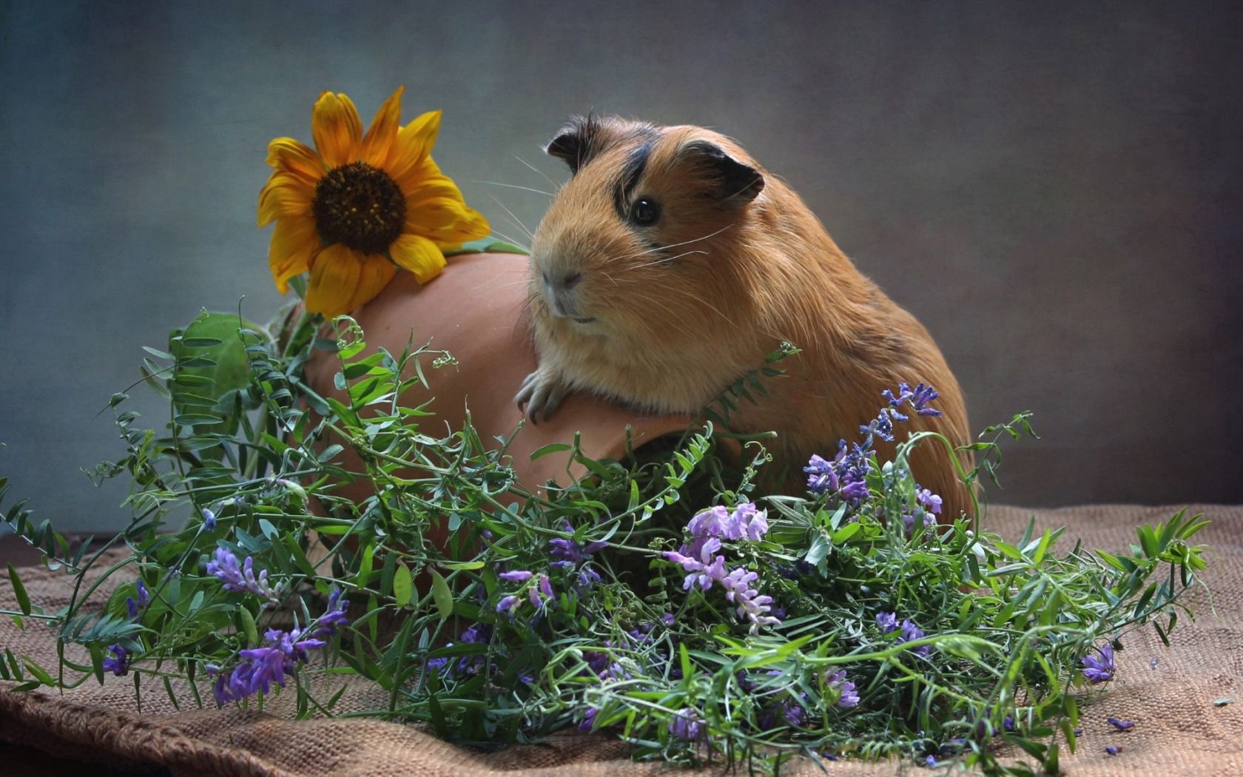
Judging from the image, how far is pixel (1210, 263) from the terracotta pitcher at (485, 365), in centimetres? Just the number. 46.8
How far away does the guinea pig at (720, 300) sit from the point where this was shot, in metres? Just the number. 0.591
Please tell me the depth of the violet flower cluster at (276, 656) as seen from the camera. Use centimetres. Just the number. 51.2
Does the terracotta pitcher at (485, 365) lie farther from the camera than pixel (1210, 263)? No.
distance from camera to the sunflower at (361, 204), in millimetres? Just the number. 701
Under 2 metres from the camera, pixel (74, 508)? Yes.
